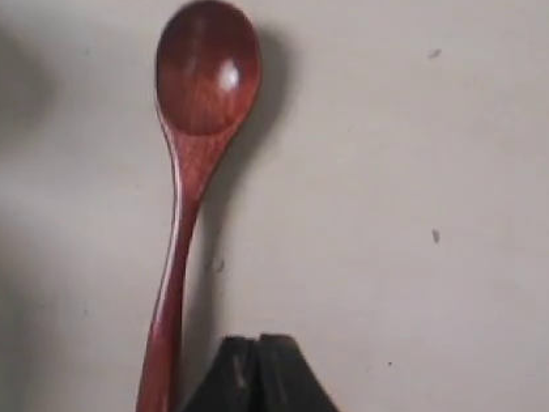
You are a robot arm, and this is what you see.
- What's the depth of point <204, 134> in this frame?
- 22.3 centimetres
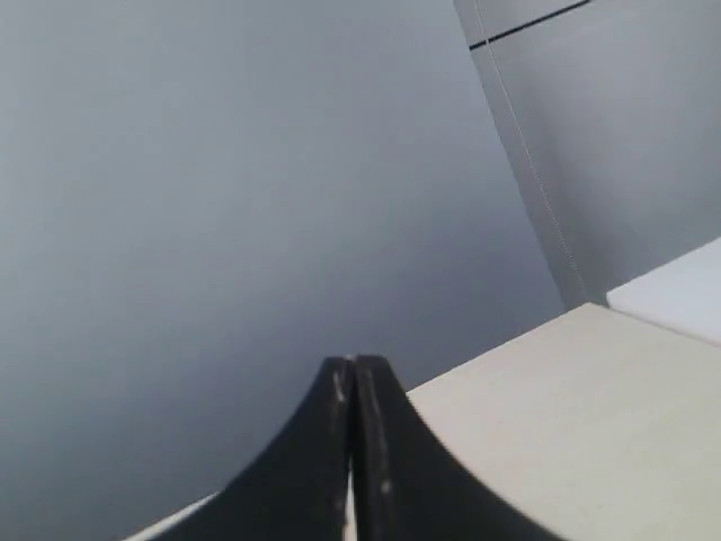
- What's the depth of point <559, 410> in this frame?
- 53.2 centimetres
